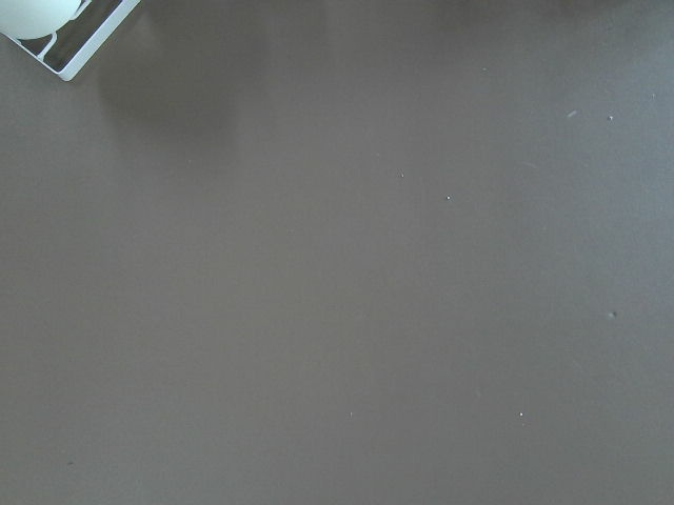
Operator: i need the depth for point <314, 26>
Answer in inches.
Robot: 16.4 in
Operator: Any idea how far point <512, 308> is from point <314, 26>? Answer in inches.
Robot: 11.3 in
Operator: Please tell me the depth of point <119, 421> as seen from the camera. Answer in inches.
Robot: 15.1 in
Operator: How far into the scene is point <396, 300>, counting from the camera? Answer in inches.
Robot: 15.4 in
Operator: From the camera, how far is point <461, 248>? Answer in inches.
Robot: 15.5 in
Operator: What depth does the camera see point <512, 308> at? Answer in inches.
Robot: 15.3 in
